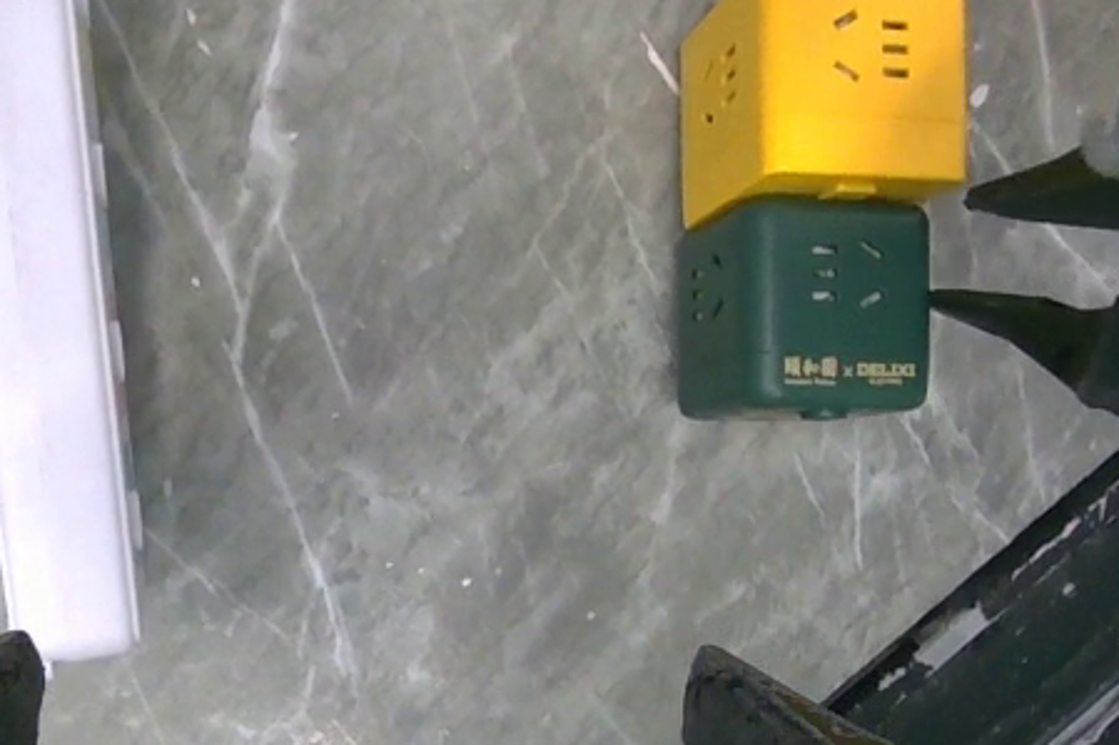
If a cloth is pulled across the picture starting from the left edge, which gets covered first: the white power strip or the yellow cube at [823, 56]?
the white power strip

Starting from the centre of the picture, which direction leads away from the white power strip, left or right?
right

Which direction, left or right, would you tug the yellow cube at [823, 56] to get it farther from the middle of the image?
right

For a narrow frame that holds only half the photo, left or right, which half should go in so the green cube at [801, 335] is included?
right

